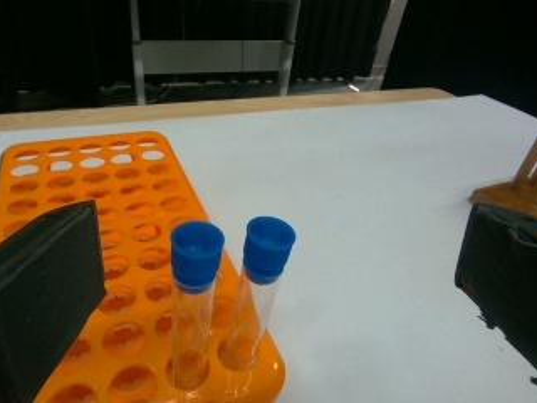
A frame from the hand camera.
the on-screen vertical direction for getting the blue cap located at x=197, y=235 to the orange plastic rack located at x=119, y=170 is up
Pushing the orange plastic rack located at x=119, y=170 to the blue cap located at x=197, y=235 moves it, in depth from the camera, closer
